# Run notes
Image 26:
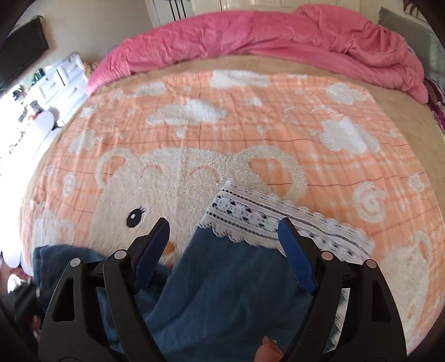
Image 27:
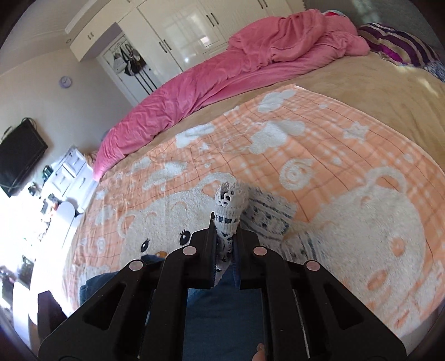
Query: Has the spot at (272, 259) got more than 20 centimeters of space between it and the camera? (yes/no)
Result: No.
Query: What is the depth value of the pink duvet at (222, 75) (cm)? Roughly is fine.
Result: Approx. 66 centimeters.
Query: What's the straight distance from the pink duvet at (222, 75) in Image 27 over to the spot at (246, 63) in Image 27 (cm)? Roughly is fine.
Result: Approx. 12 centimeters.
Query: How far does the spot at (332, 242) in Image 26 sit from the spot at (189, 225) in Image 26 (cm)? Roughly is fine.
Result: Approx. 17 centimeters.
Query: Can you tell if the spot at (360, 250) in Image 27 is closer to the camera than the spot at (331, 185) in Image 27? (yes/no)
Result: Yes.
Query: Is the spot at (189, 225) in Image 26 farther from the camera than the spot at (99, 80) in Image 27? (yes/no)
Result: No.
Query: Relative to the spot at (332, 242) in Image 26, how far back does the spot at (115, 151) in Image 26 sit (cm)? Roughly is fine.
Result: Approx. 16 centimeters.
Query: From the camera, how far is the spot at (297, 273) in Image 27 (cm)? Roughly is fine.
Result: Approx. 7 centimeters.
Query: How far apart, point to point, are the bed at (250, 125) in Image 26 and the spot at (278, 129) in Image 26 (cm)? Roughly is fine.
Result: Approx. 5 centimeters.
